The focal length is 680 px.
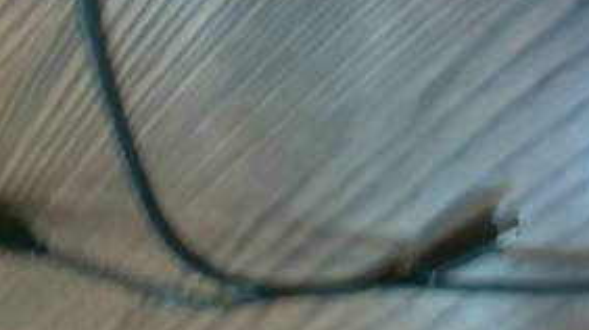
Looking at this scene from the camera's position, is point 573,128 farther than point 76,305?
No

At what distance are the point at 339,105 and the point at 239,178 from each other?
0.140ft

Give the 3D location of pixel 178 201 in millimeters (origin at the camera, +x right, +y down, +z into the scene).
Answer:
(-41, 13, 238)

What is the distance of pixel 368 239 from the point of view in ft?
0.764

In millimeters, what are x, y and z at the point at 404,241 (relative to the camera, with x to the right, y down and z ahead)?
(34, 25, 230)

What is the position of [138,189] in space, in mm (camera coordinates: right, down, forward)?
(-56, 9, 239)

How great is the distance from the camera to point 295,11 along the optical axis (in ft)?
0.658

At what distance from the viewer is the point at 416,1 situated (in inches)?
7.66

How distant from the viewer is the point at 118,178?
0.238 meters

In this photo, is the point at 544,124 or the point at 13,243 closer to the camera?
the point at 544,124

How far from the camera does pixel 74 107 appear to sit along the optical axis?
227mm

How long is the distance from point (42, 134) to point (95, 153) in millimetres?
21

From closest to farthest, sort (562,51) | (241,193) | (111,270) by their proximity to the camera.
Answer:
(562,51) → (241,193) → (111,270)

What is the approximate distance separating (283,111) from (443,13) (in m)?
0.053

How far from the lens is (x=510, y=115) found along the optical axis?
206 mm

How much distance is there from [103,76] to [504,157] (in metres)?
0.126

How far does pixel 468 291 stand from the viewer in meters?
0.235

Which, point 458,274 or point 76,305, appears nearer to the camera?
point 458,274

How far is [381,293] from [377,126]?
6.3cm

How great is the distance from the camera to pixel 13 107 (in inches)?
9.09

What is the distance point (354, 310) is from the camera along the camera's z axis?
0.813 feet

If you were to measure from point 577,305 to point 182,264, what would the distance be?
0.131 meters

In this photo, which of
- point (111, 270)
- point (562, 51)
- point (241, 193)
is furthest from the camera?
point (111, 270)
